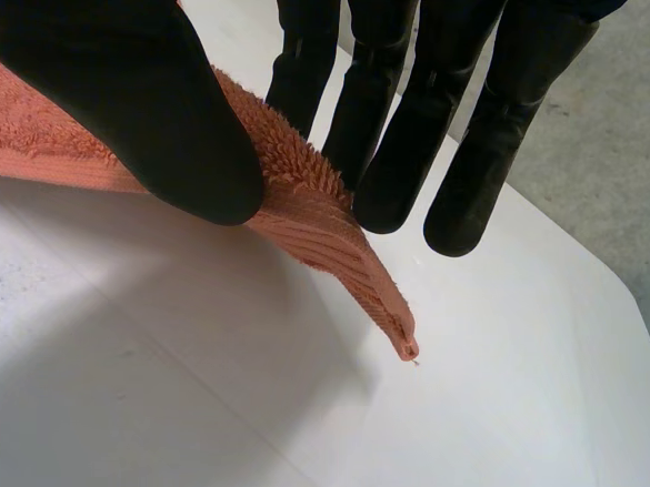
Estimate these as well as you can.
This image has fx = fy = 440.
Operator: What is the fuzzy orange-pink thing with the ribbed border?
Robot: It is a terry cloth towel.
Operator: Is it more than 60 centimetres from the camera to the point at (410, 217)? Reply YES or NO.
Robot: NO
Operator: Length of the straight line joining the point at (410, 217) and the table at (132, 402)?
Robot: approx. 25.3 centimetres
Operator: Is the gap between the camera and the table at (132, 402) smaller than 24 centimetres? Reply YES or NO.
Robot: YES
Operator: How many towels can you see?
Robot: Just one.
Operator: What's the camera's distance to the point at (523, 263)?
Robot: approx. 41.2 centimetres
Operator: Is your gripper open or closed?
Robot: Partly closed, around the cloth.
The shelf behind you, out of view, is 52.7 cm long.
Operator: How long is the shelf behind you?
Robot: 52.7 cm.
